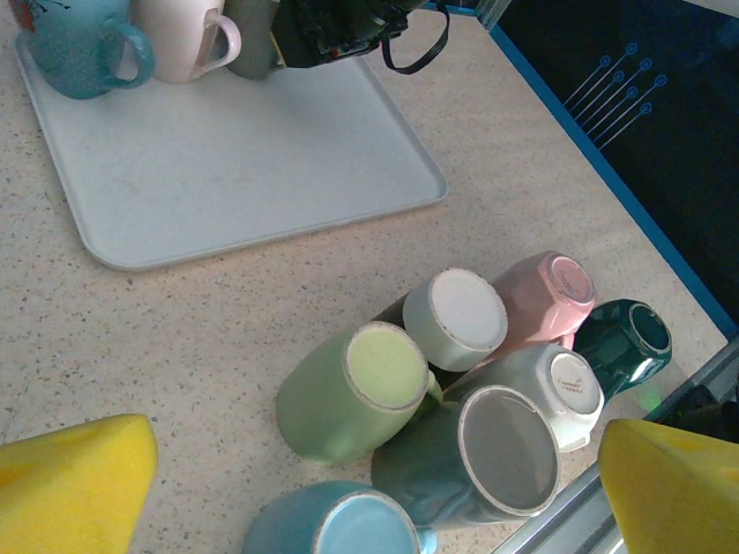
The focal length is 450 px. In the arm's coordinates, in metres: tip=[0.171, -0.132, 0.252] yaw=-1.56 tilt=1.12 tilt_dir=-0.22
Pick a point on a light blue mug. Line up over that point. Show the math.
Light blue mug: pixel (75, 37)
Where the gripper would land: (210, 528)
Error right in the image ≈ -0.173 m
Error up in the image ≈ 0.307 m
Image right, in the arm's axes = (cos(yaw), sin(yaw)) = (cos(-1.56), sin(-1.56)) = (0.011, -1.000)
Image up, in the arm's axes = (-sin(yaw), cos(yaw)) = (1.000, 0.011)
Move = error right × image right + error up × image up = -0.173 × (0.011, -1.000) + 0.307 × (1.000, 0.011) = (0.305, 0.176) m
Target = tip + move = (0.171, -0.132) + (0.305, 0.176) = (0.476, 0.044) m
Length of the move = √(0.305² + 0.176²) = 0.352 m
Lined up already (within 0.02 m)? 0.352 ≥ 0.02, so no
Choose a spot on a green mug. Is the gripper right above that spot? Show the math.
Green mug: pixel (365, 381)
Where the gripper would land: (210, 528)
Error right in the image ≈ 0.058 m
Error up in the image ≈ 0.070 m
Image right, in the arm's axes = (cos(yaw), sin(yaw)) = (cos(-1.56), sin(-1.56)) = (0.011, -1.000)
Image up, in the arm's axes = (-sin(yaw), cos(yaw)) = (1.000, 0.011)
Move = error right × image right + error up × image up = 0.058 × (0.011, -1.000) + 0.070 × (1.000, 0.011) = (0.071, -0.057) m
Target = tip + move = (0.171, -0.132) + (0.071, -0.057) = (0.242, -0.189) m
Length of the move = √(0.071² + (-0.057)²) = 0.091 m
Lined up (within 0.02 m)? 0.091 ≥ 0.02, so no
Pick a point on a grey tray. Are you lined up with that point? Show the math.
Grey tray: pixel (224, 162)
Where the gripper would land: (210, 528)
Error right in the image ≈ -0.050 m, ignoring height (the point only appears right of the landing spot because of the viewpoint)
Error up in the image ≈ 0.301 m
Image right, in the arm's axes = (cos(yaw), sin(yaw)) = (cos(-1.56), sin(-1.56)) = (0.011, -1.000)
Image up, in the arm's axes = (-sin(yaw), cos(yaw)) = (1.000, 0.011)
Move = error right × image right + error up × image up = -0.050 × (0.011, -1.000) + 0.301 × (1.000, 0.011) = (0.300, 0.053) m
Target = tip + move = (0.171, -0.132) + (0.300, 0.053) = (0.471, -0.079) m
Length of the move = √(0.300² + 0.053²) = 0.305 m
Lined up (within 0.02 m)? 0.305 ≥ 0.02, so no
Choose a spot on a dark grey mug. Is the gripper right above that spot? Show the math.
Dark grey mug: pixel (476, 462)
Where the gripper would land: (210, 528)
Error right in the image ≈ 0.122 m
Error up in the image ≈ 0.031 m
Image right, in the arm's axes = (cos(yaw), sin(yaw)) = (cos(-1.56), sin(-1.56)) = (0.011, -1.000)
Image up, in the arm's axes = (-sin(yaw), cos(yaw)) = (1.000, 0.011)
Move = error right × image right + error up × image up = 0.122 × (0.011, -1.000) + 0.031 × (1.000, 0.011) = (0.032, -0.122) m
Target = tip + move = (0.171, -0.132) + (0.032, -0.122) = (0.203, -0.254) m
Length of the move = √(0.032² + (-0.122)²) = 0.126 m
Lined up (within 0.02 m)? 0.126 ≥ 0.02, so no
